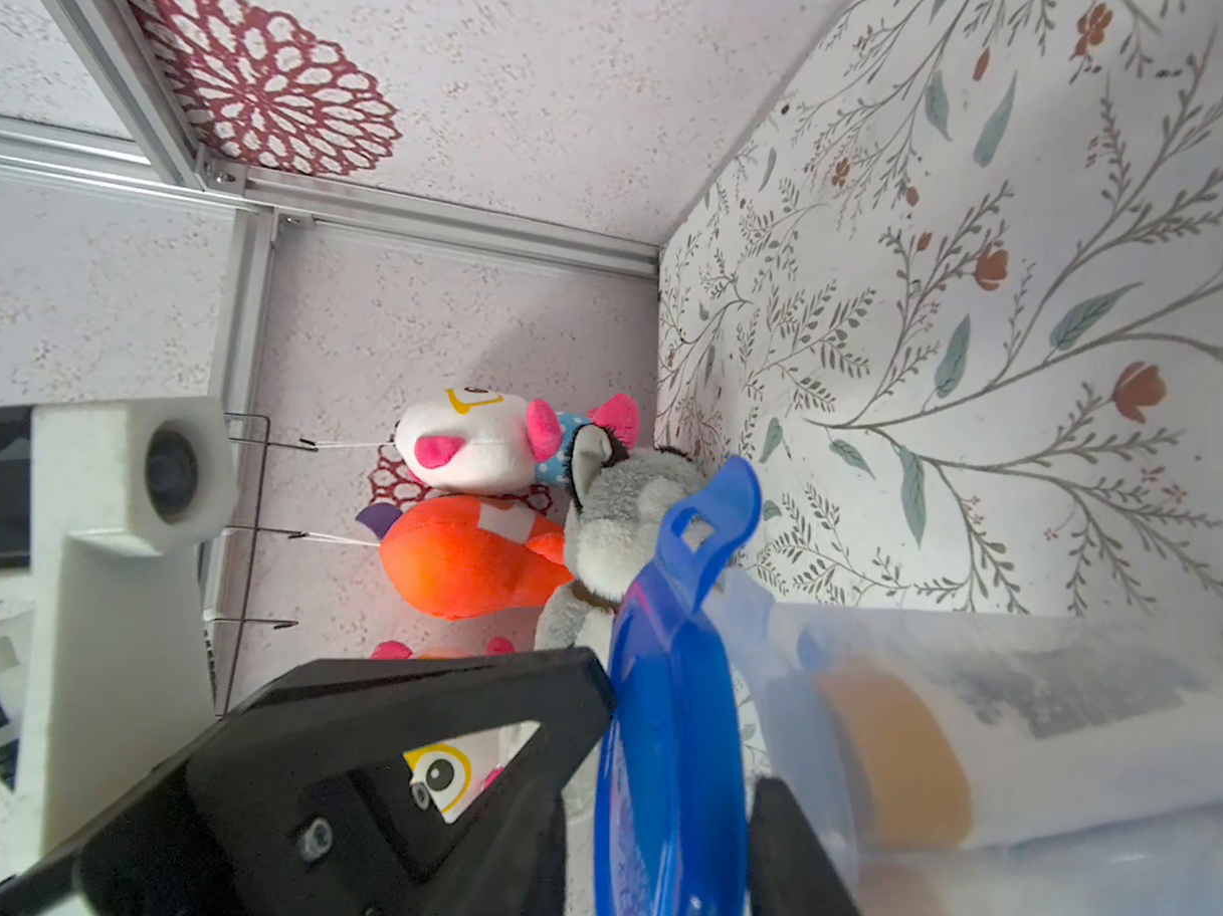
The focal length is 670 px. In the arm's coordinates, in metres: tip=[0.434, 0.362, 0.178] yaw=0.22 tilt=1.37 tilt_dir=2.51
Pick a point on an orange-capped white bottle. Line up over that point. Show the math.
Orange-capped white bottle: at (1047, 743)
Spot straight below the gripper: (955, 811)
Error right in the image ≈ -0.006 m, after correcting for the viewing angle (in raw pixels, the point is right of the landing spot)
Error up in the image ≈ 0.010 m
Image right, in the arm's axes = (cos(yaw), sin(yaw)) = (cos(0.22), sin(0.22)) = (0.976, 0.218)
Image up, in the arm's axes = (-sin(yaw), cos(yaw)) = (-0.218, 0.976)
Move = error right · image right + error up · image up = -0.006 · (0.976, 0.218) + 0.010 · (-0.218, 0.976) = (-0.008, 0.008) m
Target = tip + move = (0.434, 0.362) + (-0.008, 0.008) = (0.426, 0.370) m
Length of the move = √((-0.008)² + 0.008²) = 0.011 m
Already lined up (within 0.02 m)? 0.011 < 0.02, so yes
